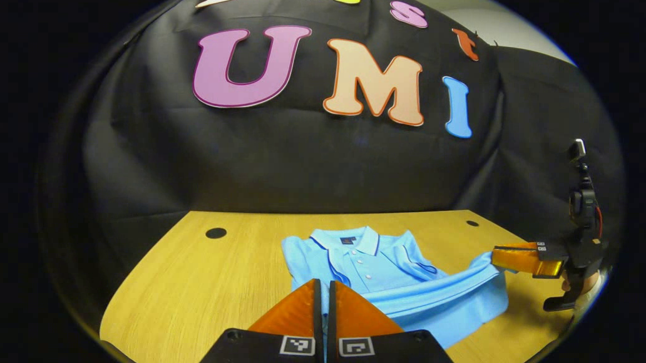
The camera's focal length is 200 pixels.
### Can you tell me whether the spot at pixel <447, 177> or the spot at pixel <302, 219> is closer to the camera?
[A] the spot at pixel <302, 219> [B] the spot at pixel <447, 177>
A

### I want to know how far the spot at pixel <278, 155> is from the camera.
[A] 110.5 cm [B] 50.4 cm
B

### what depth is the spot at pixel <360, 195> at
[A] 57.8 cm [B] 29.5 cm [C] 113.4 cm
A

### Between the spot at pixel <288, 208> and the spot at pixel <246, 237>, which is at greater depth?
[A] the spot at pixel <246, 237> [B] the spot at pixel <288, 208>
B

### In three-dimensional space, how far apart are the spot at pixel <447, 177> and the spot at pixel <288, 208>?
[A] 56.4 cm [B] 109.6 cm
A

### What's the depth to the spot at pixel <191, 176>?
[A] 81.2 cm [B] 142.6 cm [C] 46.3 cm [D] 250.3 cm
C

